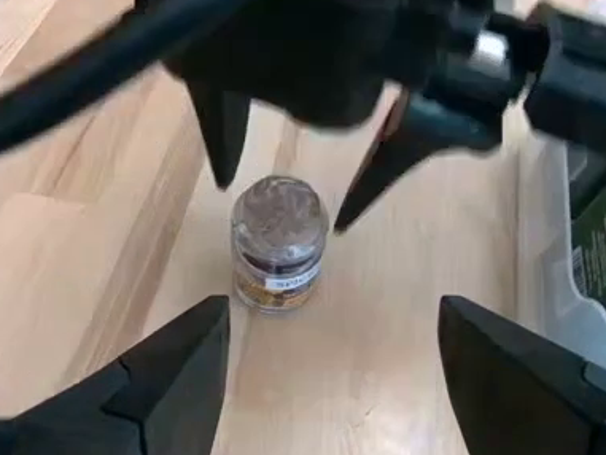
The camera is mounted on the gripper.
Q: Order the spot at (x=170, y=233) and the spot at (x=285, y=261) by distance to the camera: which is closest?
A: The spot at (x=285, y=261)
Q: I need to know: is the spot at (x=245, y=108) nearer the camera than the spot at (x=205, y=225) is?
A: Yes
Q: Ranking the spot at (x=559, y=276) and the spot at (x=94, y=5) by distance from the camera, which comes out farther?
A: The spot at (x=94, y=5)
Q: Let me know the depth of the spot at (x=239, y=110). A rough figure will do.
A: 19 cm
Q: I need the actual distance from the spot at (x=245, y=108) to the spot at (x=559, y=276), not the on-screen one. A rough figure will do.
A: 16 cm
